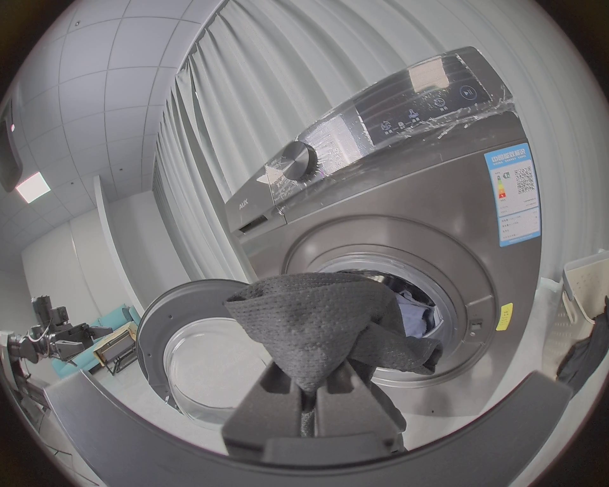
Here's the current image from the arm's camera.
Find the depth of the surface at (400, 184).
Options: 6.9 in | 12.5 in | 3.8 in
6.9 in
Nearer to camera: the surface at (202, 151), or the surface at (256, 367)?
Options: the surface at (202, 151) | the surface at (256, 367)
the surface at (256, 367)
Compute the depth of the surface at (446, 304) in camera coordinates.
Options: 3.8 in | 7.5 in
7.5 in
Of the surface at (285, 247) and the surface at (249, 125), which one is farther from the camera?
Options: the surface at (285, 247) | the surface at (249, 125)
the surface at (249, 125)
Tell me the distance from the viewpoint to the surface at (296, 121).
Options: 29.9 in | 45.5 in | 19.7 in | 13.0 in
29.9 in
